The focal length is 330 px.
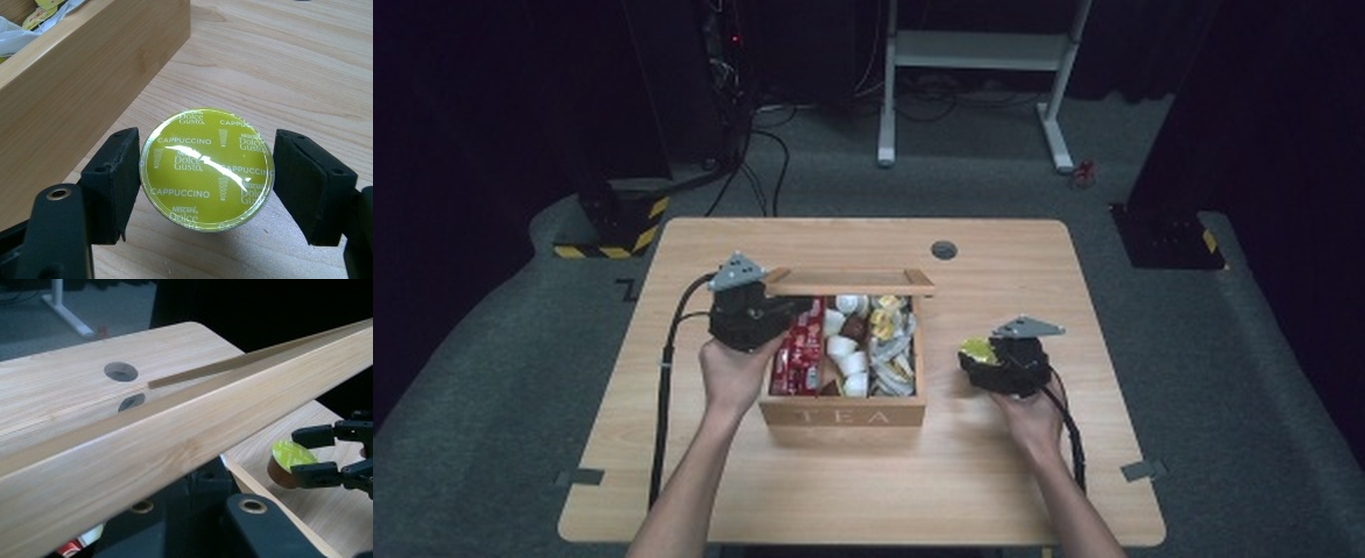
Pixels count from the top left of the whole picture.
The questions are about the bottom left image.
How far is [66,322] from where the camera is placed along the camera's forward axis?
1.84 m

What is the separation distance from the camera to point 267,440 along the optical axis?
0.45 metres

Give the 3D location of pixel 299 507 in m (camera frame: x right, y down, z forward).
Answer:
(0.123, 0.099, 0.380)

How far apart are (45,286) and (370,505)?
2.26 meters

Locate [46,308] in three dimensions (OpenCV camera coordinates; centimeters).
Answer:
(-82.3, -64.8, 189.9)

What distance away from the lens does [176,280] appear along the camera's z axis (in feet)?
4.66

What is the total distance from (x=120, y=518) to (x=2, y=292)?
7.513ft

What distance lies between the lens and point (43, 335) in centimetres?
168.7

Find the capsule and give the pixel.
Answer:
(292,458)

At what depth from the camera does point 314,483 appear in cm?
32.0

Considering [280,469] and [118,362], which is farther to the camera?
[118,362]

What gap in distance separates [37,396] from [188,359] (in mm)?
256

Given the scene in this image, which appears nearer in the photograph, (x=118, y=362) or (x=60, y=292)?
(x=118, y=362)

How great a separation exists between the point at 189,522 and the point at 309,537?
0.21 metres

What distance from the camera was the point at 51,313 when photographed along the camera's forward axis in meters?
1.87

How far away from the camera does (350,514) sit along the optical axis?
0.40 m

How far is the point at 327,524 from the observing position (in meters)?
0.37

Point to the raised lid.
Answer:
[124, 457]

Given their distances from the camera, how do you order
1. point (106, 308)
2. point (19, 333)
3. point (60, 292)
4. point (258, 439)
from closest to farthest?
point (258, 439) → point (19, 333) → point (60, 292) → point (106, 308)
